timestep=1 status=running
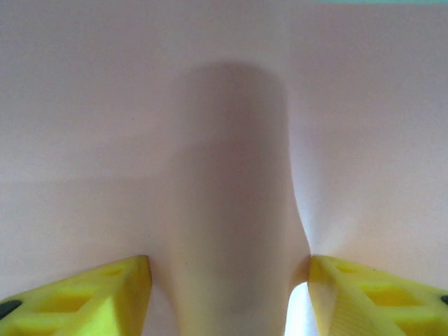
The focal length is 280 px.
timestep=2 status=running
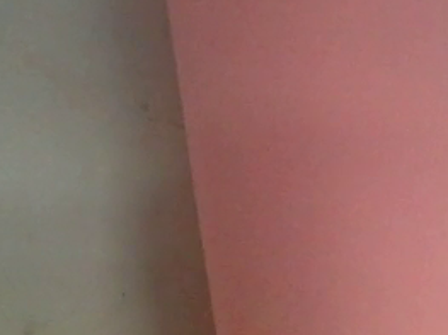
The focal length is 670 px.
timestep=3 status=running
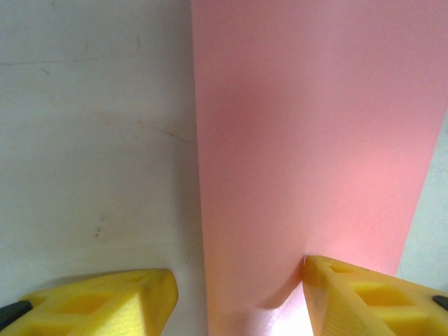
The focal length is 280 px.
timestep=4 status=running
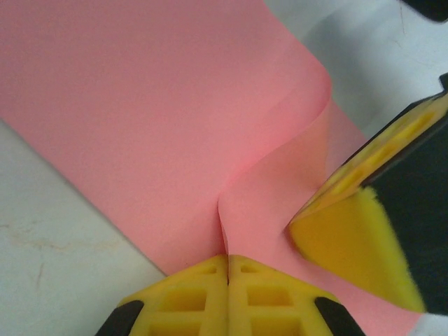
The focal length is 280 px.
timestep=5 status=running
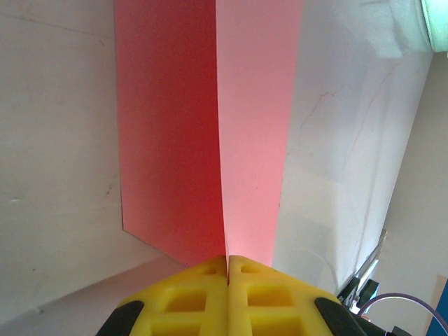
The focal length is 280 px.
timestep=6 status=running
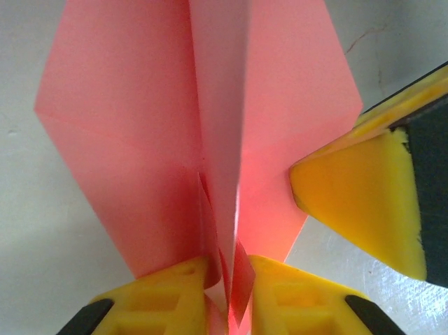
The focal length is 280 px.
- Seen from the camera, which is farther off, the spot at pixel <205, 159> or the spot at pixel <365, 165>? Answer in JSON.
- {"answer": "spot at pixel <205, 159>"}
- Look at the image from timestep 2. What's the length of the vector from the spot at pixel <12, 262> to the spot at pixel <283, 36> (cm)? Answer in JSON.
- {"answer_cm": 3.9}
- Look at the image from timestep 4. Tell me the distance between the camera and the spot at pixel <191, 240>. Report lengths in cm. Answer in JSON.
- {"answer_cm": 9.3}
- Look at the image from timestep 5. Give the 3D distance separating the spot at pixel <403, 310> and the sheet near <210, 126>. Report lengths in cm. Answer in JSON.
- {"answer_cm": 75.2}
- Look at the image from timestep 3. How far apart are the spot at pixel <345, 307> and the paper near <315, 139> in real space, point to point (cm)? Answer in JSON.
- {"answer_cm": 4.7}
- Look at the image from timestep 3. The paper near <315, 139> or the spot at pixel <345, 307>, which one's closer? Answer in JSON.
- {"answer": "spot at pixel <345, 307>"}
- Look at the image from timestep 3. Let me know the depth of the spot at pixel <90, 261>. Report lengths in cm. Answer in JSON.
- {"answer_cm": 8.0}
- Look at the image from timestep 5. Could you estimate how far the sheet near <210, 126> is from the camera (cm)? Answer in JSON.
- {"answer_cm": 7.6}
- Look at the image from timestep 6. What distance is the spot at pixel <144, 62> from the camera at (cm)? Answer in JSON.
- {"answer_cm": 8.4}
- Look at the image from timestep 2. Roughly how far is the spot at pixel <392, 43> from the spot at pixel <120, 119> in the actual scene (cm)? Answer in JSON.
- {"answer_cm": 3.2}
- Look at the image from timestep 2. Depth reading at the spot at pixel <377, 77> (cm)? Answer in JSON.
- {"answer_cm": 7.5}
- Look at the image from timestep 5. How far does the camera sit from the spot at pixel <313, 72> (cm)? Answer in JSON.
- {"answer_cm": 16.4}
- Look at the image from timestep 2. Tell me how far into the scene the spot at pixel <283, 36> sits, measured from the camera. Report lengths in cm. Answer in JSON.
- {"answer_cm": 7.1}
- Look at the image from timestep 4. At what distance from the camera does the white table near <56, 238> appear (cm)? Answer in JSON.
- {"answer_cm": 7.7}
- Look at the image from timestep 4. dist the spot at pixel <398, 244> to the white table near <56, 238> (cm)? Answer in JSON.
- {"answer_cm": 9.2}
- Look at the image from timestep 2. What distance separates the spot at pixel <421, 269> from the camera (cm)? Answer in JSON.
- {"answer_cm": 8.2}
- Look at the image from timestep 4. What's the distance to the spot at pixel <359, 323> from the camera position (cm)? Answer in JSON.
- {"answer_cm": 12.2}
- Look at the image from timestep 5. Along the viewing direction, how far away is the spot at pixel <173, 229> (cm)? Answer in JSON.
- {"answer_cm": 8.9}
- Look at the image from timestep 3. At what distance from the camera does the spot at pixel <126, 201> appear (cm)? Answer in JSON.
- {"answer_cm": 7.6}
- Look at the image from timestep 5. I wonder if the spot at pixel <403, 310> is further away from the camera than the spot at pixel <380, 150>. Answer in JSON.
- {"answer": true}
